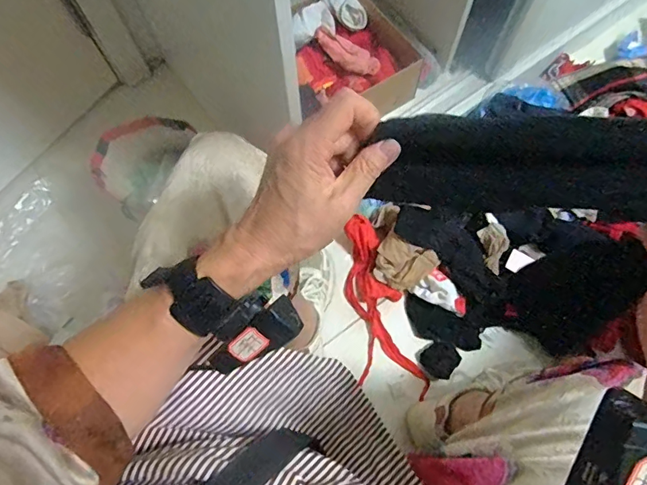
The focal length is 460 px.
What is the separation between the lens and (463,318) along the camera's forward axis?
0.886m

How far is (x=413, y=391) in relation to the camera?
0.862 m

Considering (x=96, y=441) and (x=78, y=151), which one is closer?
(x=96, y=441)

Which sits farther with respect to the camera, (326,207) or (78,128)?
(78,128)

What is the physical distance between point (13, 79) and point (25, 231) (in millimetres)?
327

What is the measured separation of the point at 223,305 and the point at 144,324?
0.052m

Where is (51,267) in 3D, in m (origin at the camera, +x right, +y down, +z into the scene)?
(-0.554, 0.051, 0.934)

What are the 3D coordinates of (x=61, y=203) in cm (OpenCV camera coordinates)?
(-55.9, -8.4, 97.9)

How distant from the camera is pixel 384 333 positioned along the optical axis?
894 mm

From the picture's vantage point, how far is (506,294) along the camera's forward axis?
2.858 feet

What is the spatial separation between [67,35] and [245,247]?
96.4cm

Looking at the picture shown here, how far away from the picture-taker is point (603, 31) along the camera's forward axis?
3.820 ft

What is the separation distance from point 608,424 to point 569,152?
0.476ft

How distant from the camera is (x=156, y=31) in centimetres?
109.3

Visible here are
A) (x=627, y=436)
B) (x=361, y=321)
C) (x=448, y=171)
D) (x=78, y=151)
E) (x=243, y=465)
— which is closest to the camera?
(x=627, y=436)

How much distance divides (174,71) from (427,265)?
803 mm

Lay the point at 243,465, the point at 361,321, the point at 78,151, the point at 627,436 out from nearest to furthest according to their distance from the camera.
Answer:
the point at 627,436, the point at 243,465, the point at 361,321, the point at 78,151

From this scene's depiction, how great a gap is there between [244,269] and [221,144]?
0.730ft

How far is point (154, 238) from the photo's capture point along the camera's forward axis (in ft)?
1.480

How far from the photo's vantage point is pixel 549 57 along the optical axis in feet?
3.552

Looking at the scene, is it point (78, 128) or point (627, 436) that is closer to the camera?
point (627, 436)

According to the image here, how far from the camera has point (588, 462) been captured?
0.743 feet

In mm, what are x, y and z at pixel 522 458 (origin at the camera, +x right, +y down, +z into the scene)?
(165, 179, 380)
